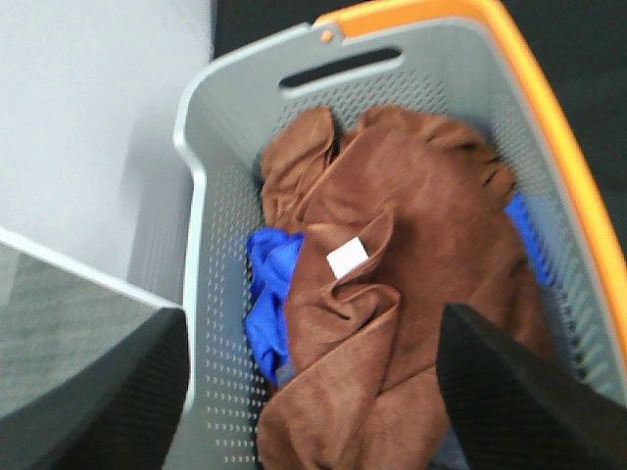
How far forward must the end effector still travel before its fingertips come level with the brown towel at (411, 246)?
26.6 cm

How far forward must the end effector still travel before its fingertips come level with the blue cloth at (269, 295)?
27.3 cm

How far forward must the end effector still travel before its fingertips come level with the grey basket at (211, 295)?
22.9 cm

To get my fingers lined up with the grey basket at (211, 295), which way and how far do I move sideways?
7.5 cm to the left

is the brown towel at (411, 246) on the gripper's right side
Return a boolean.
true

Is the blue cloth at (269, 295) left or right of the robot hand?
left

